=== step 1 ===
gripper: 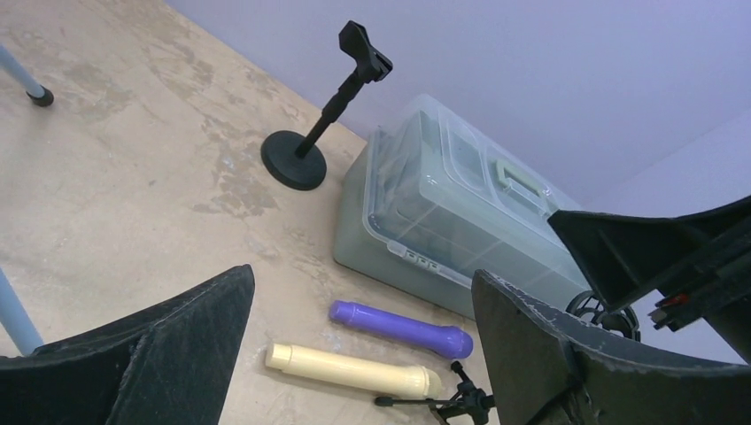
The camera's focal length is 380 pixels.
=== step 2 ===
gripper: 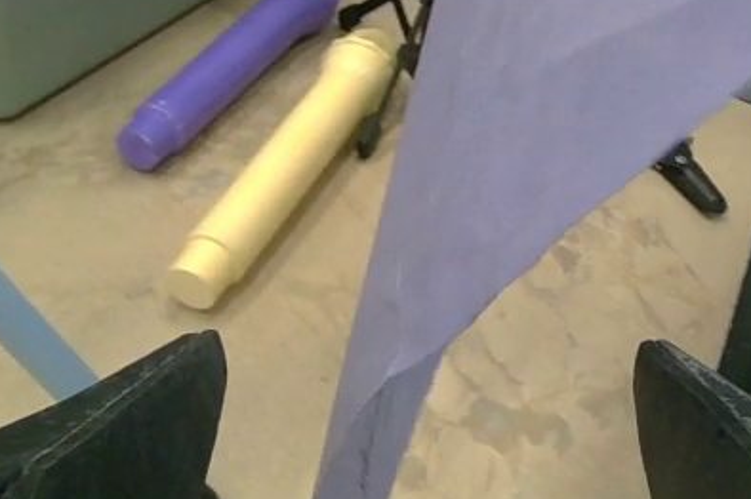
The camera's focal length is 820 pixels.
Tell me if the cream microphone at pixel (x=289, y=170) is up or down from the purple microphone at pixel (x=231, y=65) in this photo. down
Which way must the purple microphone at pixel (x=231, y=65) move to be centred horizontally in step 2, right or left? right
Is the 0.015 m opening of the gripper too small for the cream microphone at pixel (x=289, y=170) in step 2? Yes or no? Yes.
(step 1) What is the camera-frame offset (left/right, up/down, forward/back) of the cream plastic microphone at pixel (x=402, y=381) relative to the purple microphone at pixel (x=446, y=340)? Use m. left by 0.070; down by 0.023; back by 0.083
